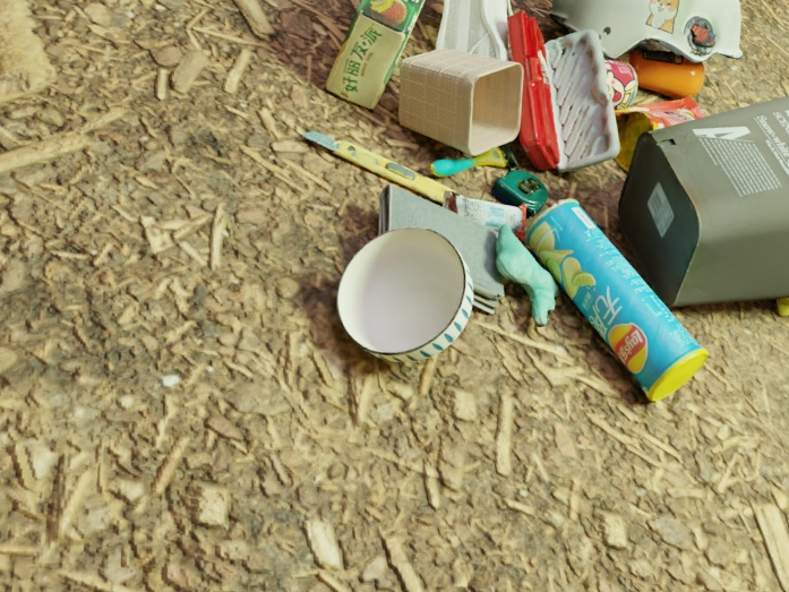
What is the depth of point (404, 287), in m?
0.865
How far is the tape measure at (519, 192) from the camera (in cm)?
113.6
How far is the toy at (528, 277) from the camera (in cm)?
101.4
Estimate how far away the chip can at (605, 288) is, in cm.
103.0
